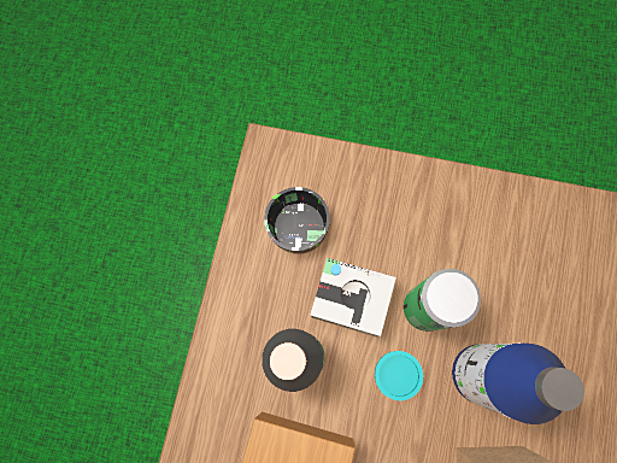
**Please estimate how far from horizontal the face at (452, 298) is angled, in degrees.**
0 deg.

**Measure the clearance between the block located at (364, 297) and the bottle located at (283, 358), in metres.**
0.018 m.

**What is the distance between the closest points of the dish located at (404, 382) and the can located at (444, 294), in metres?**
0.029 m.

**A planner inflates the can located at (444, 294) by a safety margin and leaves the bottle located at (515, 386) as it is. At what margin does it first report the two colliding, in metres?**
0.034 m.

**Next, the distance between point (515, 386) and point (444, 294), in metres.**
0.095 m.

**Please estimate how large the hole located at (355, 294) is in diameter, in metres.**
0.033 m.

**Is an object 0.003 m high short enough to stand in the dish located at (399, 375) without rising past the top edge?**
Yes.

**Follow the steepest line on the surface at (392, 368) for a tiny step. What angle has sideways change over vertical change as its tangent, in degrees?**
90 deg.

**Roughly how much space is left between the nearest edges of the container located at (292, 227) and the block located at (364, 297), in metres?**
0.020 m.

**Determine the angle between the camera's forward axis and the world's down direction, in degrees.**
13 deg.

